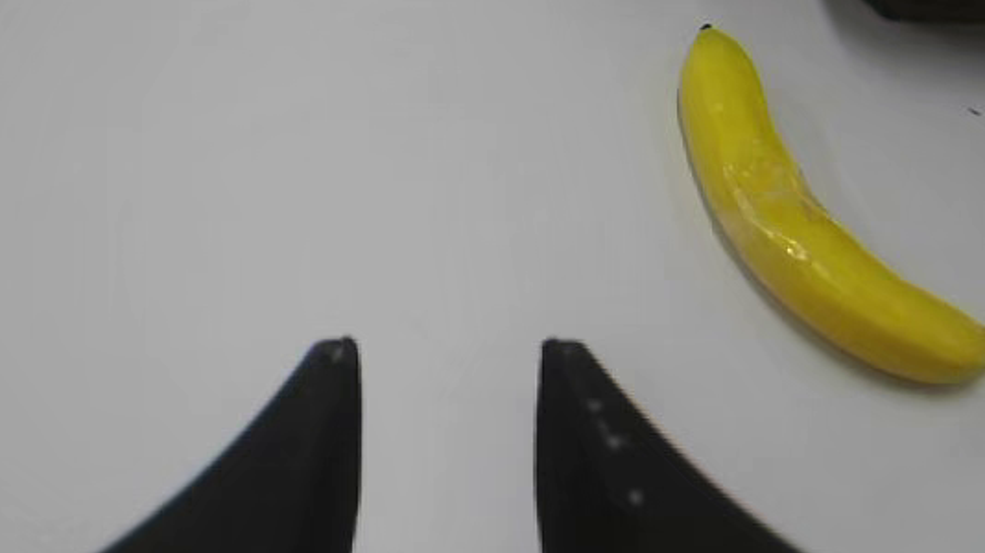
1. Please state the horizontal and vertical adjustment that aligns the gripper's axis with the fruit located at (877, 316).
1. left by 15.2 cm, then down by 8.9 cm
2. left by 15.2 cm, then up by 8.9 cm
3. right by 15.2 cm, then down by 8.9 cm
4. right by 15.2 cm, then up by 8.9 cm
3
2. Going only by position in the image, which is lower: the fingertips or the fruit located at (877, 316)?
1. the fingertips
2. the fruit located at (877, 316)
1
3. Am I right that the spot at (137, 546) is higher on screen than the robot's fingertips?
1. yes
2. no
2
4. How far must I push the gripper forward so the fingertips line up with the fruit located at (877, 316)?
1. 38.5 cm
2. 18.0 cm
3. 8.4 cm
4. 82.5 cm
2
